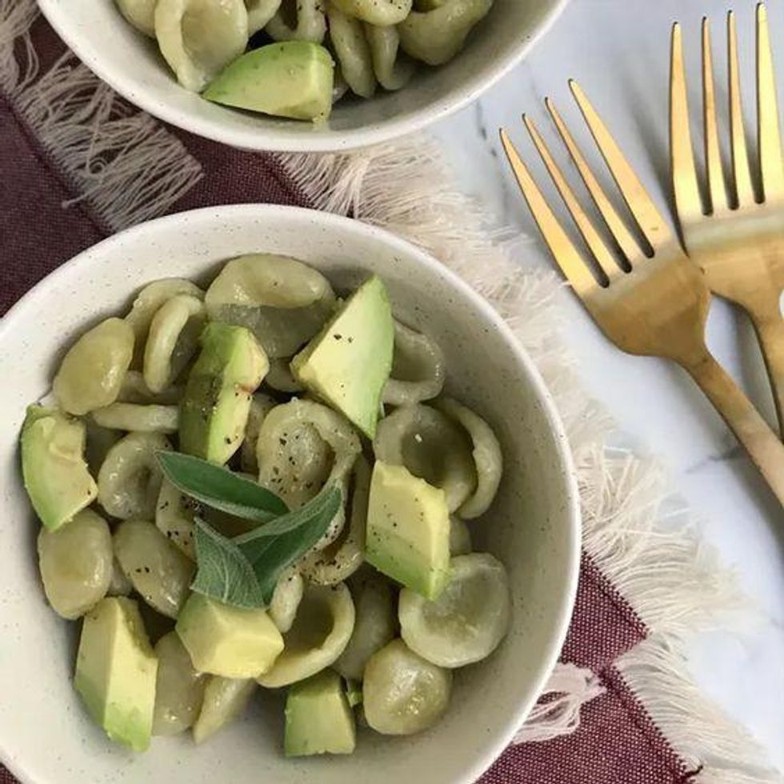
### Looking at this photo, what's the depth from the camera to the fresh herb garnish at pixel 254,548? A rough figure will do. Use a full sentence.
The distance between the lens and the fresh herb garnish at pixel 254,548 is 501 millimetres.

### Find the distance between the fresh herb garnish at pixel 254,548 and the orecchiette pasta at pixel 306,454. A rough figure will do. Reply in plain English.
Straight-line distance, the fresh herb garnish at pixel 254,548 to the orecchiette pasta at pixel 306,454: 31 millimetres.

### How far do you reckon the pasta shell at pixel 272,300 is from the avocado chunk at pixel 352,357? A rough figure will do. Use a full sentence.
Measured in 3D, the distance from the pasta shell at pixel 272,300 to the avocado chunk at pixel 352,357 is 32 millimetres.

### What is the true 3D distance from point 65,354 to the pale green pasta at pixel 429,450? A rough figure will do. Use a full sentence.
The segment joining point 65,354 and the pale green pasta at pixel 429,450 has a length of 93 millimetres.

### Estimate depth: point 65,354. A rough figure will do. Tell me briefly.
Along the camera's viewing axis, point 65,354 is 523 millimetres out.

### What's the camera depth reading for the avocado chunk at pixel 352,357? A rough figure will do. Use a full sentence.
The distance between the lens and the avocado chunk at pixel 352,357 is 505 millimetres.

